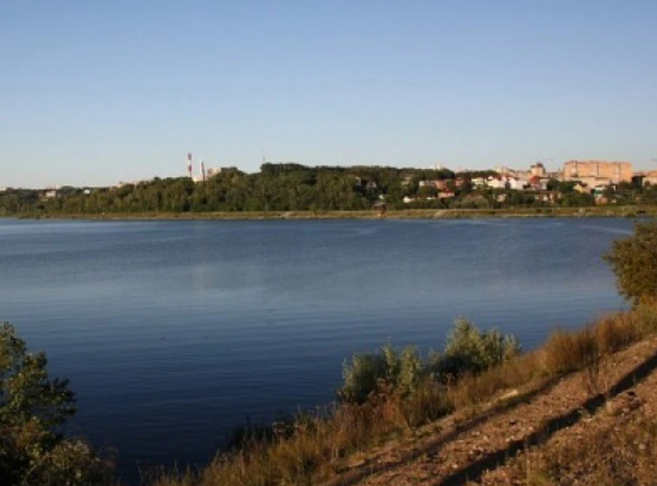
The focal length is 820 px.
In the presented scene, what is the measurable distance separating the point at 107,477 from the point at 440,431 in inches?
168

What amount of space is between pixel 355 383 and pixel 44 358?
6.43 meters

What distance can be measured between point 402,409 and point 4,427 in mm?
5262

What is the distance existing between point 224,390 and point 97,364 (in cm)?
491

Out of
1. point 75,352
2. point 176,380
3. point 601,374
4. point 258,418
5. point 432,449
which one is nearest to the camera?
point 432,449

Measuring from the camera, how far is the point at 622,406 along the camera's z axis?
393 inches

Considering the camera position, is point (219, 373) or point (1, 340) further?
point (219, 373)

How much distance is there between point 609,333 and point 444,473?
8.68 metres

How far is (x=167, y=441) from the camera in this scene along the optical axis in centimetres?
1425

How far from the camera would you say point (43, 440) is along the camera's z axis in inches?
392

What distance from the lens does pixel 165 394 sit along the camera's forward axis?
57.7 ft

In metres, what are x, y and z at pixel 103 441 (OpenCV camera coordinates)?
(-3.91, 3.45, 14.34)

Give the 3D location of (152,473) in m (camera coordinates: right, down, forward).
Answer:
(-2.55, 3.35, 11.97)

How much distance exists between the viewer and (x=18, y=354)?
10.6m

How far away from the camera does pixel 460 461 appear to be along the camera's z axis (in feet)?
28.1

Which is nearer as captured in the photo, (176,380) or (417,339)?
(176,380)

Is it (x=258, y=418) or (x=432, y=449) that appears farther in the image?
(x=258, y=418)

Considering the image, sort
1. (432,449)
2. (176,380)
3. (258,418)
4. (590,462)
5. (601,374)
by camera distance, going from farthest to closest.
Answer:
(176,380), (258,418), (601,374), (432,449), (590,462)

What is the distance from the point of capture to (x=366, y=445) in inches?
404

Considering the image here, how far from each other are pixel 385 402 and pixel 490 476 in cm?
510

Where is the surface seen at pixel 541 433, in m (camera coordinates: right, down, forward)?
(2.40, 2.13, 9.21)

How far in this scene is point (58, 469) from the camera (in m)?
9.50

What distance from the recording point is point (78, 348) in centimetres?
2388
